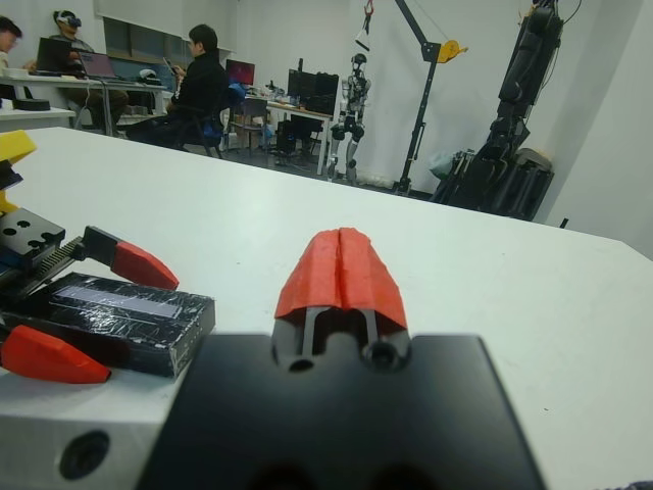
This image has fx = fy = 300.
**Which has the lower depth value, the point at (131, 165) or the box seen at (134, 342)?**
the box seen at (134, 342)

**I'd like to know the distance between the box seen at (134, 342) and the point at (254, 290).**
4.3 in

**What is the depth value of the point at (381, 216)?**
19.0 in

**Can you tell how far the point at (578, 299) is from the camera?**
13.6 in

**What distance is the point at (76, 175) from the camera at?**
17.4 in

